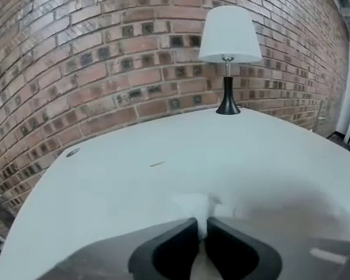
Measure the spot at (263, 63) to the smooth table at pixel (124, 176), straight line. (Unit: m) About 0.78 m, straight-line.
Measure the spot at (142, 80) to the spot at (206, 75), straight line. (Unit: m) About 0.25 m, straight-line.
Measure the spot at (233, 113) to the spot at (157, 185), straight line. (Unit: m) About 0.38 m, straight-line.
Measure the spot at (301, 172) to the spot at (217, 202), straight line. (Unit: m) About 0.14 m, straight-line.
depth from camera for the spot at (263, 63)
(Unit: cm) Depth: 49 cm.
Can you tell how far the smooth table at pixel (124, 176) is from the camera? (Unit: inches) The smooth table at pixel (124, 176) sits about 8 in away.
